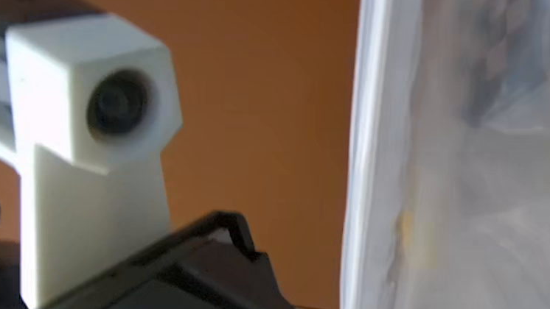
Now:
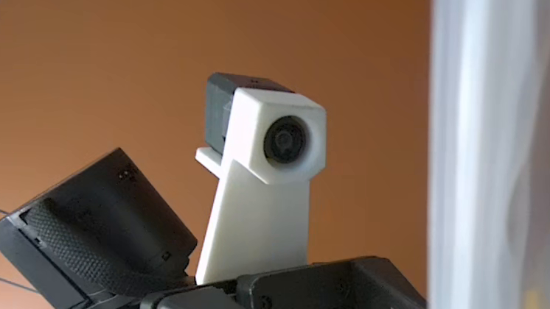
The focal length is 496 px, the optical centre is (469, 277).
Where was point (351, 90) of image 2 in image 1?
[171, 20]
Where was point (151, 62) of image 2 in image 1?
out of view
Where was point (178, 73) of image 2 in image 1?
out of view
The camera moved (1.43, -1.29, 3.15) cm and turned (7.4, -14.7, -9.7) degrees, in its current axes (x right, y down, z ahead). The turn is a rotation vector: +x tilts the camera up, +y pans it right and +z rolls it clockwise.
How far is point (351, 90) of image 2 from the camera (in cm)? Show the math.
Match in image 1: (171, 20)
Lens distortion: small, but non-square pixels can throw off triangulation
Depth by eye ≈ 73.1 cm
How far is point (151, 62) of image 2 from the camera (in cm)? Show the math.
Match in image 1: out of view, so can't triangulate
Depth by eye ≈ 65.2 cm
